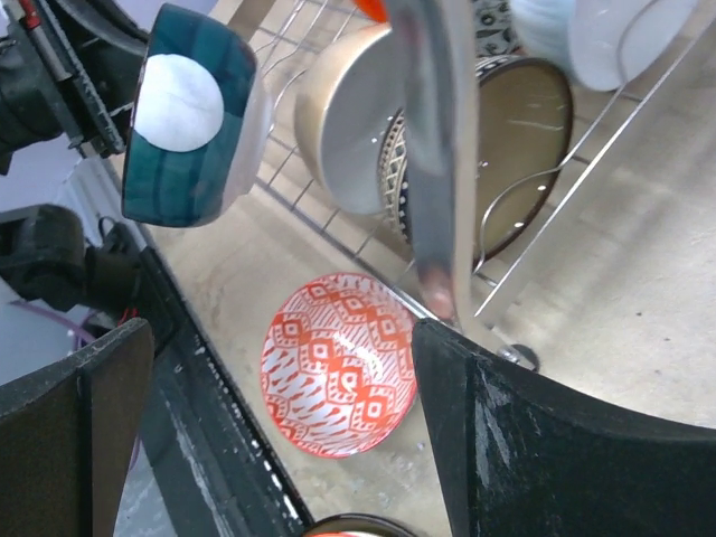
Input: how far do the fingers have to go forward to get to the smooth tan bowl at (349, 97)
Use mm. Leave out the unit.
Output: 154
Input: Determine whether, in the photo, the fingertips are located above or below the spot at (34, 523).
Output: above
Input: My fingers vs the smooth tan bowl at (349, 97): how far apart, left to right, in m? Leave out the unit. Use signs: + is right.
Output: 0.035
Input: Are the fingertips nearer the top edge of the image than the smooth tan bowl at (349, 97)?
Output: no
